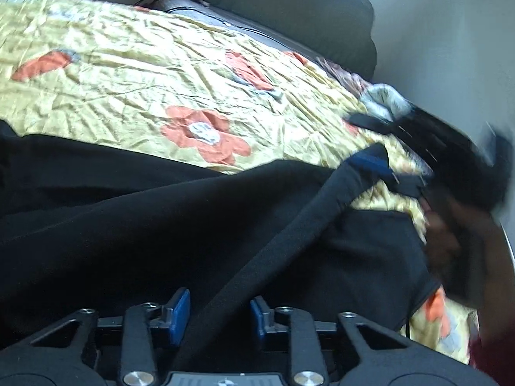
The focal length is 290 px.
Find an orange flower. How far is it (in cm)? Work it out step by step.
Position in the image: (203, 131)
Opposite edges: (166, 113), (248, 155)
Size in the image = √((248 - 166)² + (155 - 113)²) = 92 px
Actual size ≈ 9.5 cm
Distance = focal length × actual size / size in the image = 290 × 9.5 / 92 = 29.9 cm
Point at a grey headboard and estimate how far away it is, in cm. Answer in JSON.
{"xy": [320, 6], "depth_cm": 127.6}
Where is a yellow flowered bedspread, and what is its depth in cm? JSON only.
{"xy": [140, 80], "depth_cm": 30.0}
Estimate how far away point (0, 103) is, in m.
0.18
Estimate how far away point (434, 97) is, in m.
1.56
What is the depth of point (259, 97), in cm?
40.9
